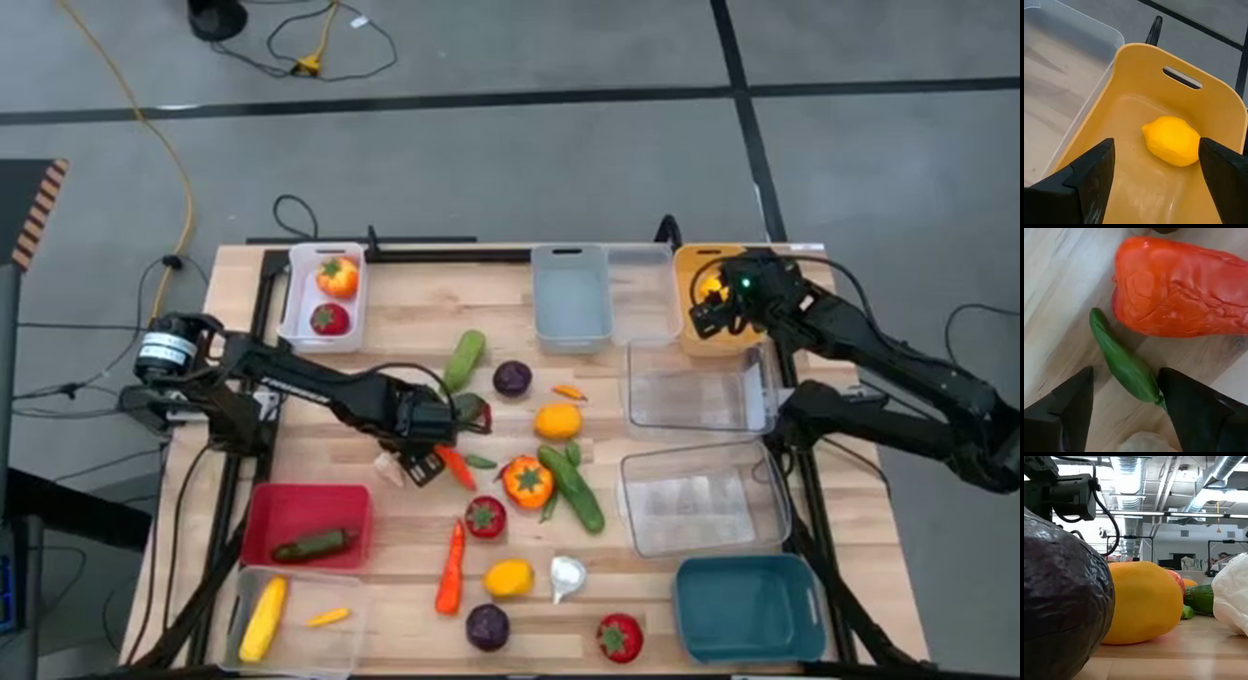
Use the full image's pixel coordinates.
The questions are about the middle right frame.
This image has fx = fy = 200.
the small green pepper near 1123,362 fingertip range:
2 cm
